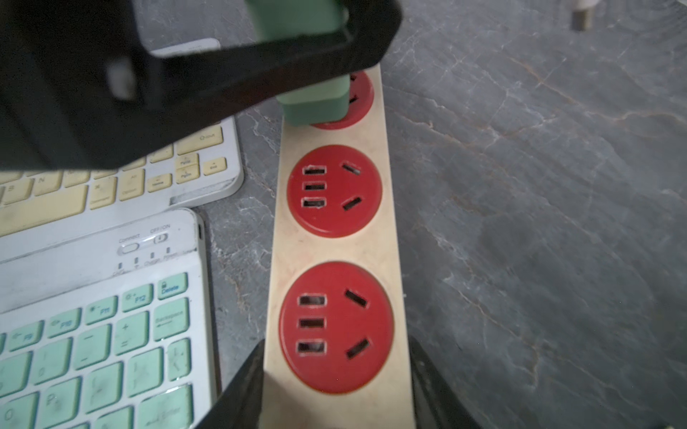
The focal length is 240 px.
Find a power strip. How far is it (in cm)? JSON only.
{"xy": [335, 404], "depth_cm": 7.0}
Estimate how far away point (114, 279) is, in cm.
12.1
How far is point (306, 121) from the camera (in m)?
0.102
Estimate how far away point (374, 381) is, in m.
0.072
